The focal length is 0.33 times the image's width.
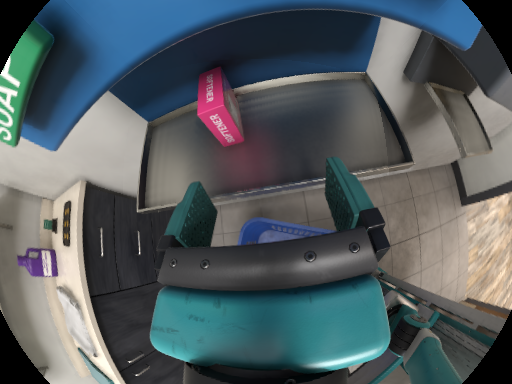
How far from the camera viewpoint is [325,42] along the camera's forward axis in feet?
0.488

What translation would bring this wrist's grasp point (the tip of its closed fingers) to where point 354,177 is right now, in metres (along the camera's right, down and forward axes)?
(0.052, -0.006, -0.042)

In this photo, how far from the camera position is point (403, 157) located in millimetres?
166

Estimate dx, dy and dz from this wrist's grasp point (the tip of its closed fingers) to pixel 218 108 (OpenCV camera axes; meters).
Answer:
(-0.044, -0.078, 0.018)

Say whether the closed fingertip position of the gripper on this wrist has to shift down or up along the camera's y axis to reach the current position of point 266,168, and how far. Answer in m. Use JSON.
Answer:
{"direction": "up", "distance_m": 0.025}

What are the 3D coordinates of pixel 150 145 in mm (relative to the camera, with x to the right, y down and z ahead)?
(-192, -85, 260)

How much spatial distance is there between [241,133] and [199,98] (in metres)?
0.070

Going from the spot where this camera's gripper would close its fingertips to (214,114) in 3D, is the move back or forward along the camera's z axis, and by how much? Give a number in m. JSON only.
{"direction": "forward", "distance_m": 0.025}

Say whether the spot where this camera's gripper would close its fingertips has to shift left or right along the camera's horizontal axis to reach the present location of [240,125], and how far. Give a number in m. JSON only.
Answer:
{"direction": "left", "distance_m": 0.027}

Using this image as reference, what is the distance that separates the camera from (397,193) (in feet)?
3.151

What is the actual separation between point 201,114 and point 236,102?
90 millimetres

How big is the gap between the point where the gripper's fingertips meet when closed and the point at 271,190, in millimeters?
55

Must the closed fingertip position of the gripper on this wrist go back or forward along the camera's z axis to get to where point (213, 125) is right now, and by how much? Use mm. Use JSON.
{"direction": "forward", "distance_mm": 42}

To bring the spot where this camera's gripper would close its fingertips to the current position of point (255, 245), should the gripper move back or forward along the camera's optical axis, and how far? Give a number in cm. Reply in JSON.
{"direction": "back", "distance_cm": 6.4}

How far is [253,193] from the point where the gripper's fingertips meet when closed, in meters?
0.059

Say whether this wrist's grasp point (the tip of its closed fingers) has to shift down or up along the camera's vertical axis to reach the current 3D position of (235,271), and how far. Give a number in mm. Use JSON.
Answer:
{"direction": "down", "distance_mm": 34}

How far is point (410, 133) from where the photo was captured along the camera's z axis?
1.391 feet

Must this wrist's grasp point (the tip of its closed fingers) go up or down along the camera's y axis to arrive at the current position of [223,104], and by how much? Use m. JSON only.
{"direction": "up", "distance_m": 0.081}

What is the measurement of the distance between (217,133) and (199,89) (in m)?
0.058

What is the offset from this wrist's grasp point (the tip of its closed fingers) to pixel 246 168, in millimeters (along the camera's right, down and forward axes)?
(-19, -26, 77)
